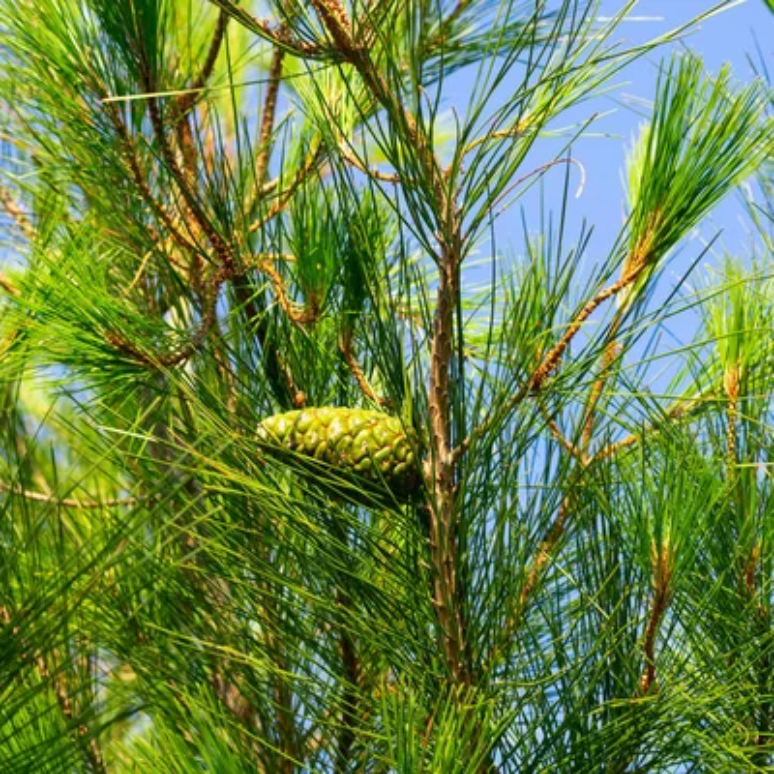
Query: Compute the depth of the green pine cone at (349, 446) in camera coordinates.
Result: Maybe 4.7 feet.
Query: Compute the depth of the spot at pixel (279, 449) in camera coordinates.
Result: Maybe 4.7 feet.
Query: Compute the depth of the spot at pixel (453, 533) in camera coordinates.
Result: Maybe 4.8 feet.
Query: Compute the depth of the spot at pixel (424, 416) in camera coordinates.
Result: Maybe 4.7 feet.
Query: Compute the depth of the spot at pixel (122, 66) in camera coordinates.
Result: Maybe 5.7 feet.
Query: Let me check the distance from the green pine cone at (349, 446) to the spot at pixel (122, 66).
Result: Looks like 1.4 feet.
Query: Give an estimate of the distance between the spot at pixel (453, 533) and the spot at pixel (424, 416).
Result: Close to 0.2 feet.
